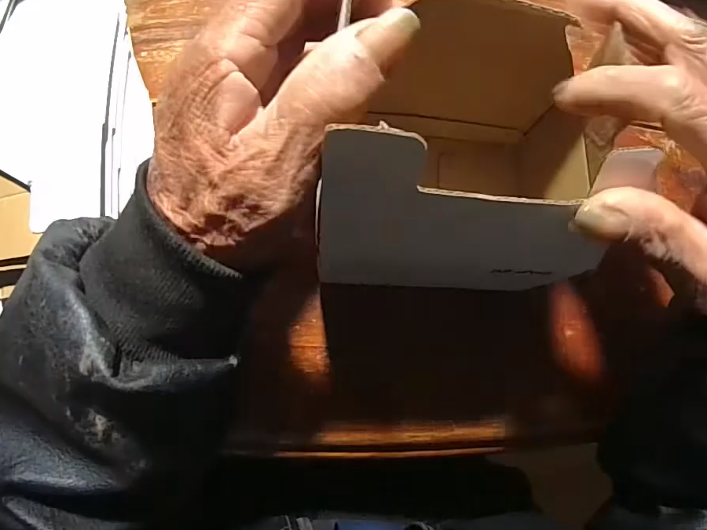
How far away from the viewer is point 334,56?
0.403 ft

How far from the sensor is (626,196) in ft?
0.42

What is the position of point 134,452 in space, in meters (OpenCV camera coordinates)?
(-0.086, 0.072, 0.164)

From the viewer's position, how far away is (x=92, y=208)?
0.21 metres

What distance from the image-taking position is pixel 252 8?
129 mm

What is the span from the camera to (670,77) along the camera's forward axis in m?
0.12

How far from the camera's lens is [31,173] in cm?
21.6

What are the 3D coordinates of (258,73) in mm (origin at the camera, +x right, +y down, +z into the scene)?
(-29, -59, 138)

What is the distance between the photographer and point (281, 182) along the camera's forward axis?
130mm

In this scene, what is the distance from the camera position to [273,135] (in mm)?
126

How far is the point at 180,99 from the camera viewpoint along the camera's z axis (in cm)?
13.2

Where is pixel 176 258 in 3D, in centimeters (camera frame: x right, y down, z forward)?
(-5.5, -0.2, 14.3)
